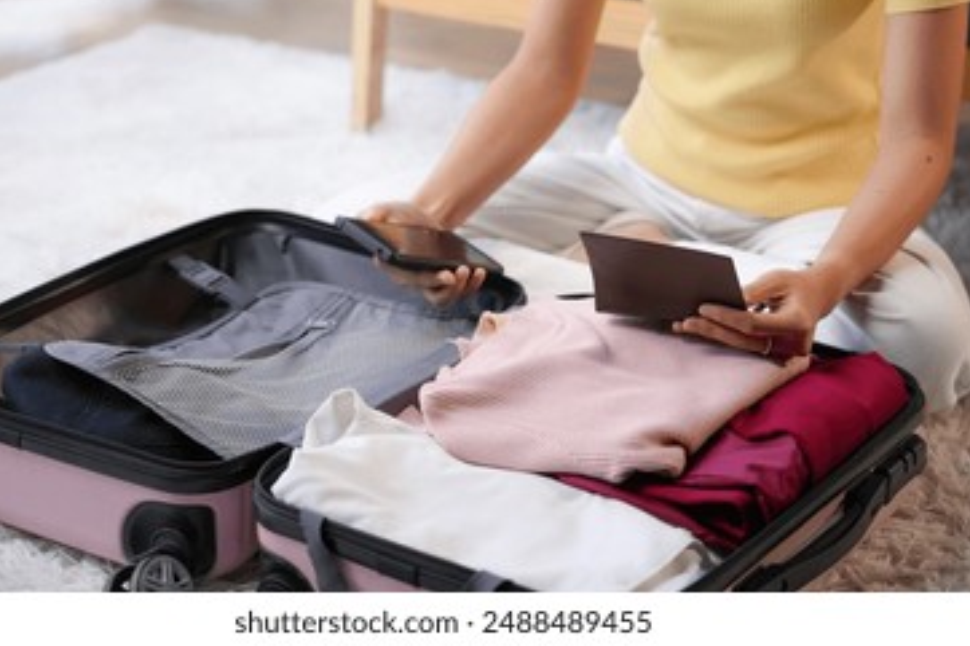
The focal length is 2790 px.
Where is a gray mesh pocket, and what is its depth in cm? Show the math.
Position in the image: (280, 365)
Opposite edges: (54, 355), (467, 333)
Size in pixels = sqrt((467 - 54)^2 + (355 - 333)^2) = 414 px
Real size: about 33.5 cm
Depth = focal length * real size / size in pixels = 2790 * 33.5 / 414 = 225.8 cm
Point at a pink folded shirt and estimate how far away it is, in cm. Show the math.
Position in the image: (590, 392)
Opposite edges: (419, 398), (802, 371)
Size in pixels = sqrt((802 - 419)^2 + (398 - 371)^2) = 384 px
Real size: about 29.1 cm
Depth = focal length * real size / size in pixels = 2790 * 29.1 / 384 = 211.4 cm
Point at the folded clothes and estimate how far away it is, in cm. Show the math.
Position in the image: (475, 510)
Opposite edges: (293, 451), (700, 574)
Size in pixels = sqrt((700 - 293)^2 + (574 - 451)^2) = 425 px
Real size: about 30.6 cm
Depth = focal length * real size / size in pixels = 2790 * 30.6 / 425 = 200.9 cm
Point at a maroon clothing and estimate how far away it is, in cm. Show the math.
Position in the image: (770, 451)
Opposite edges: (652, 513), (901, 379)
Size in pixels = sqrt((901 - 652)^2 + (513 - 379)^2) = 283 px
Real size: about 20.9 cm
Depth = focal length * real size / size in pixels = 2790 * 20.9 / 283 = 206.0 cm
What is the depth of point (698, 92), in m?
2.480
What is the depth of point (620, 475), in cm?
203.7
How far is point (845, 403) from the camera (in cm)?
211.5
